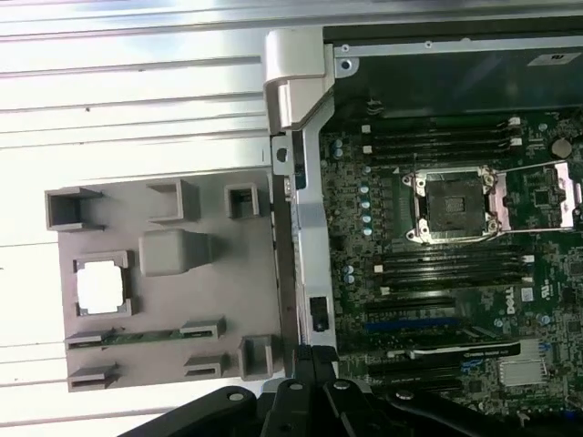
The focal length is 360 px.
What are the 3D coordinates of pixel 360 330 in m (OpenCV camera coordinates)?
(0.069, 0.106, 0.356)

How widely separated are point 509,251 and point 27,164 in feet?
1.65

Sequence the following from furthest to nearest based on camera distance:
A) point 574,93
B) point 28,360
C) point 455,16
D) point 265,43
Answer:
1. point 455,16
2. point 28,360
3. point 574,93
4. point 265,43

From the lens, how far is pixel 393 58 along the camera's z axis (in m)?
0.22

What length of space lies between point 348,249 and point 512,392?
0.22 meters

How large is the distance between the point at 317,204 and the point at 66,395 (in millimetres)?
341

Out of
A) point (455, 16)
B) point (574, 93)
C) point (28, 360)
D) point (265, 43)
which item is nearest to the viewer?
point (265, 43)

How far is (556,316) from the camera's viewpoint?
0.36m

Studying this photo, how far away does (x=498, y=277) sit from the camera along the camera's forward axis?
14.08 inches

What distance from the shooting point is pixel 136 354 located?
1.186ft

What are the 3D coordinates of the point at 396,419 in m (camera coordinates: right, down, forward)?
(0.032, 0.059, 0.107)

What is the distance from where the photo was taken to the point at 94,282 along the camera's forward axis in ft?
1.14

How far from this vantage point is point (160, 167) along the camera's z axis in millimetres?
376

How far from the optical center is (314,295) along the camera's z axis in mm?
207

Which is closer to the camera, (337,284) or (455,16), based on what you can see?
(337,284)

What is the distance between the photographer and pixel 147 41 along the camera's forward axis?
15.03 inches

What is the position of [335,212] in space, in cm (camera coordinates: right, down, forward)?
(4.5, -1.1, 35.8)

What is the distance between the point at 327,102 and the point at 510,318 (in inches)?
11.63

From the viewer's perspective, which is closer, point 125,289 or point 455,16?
point 125,289

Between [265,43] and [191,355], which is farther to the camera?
[191,355]

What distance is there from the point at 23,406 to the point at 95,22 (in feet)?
1.34

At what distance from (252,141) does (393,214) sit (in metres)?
0.16

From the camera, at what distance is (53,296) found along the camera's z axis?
36.8 centimetres
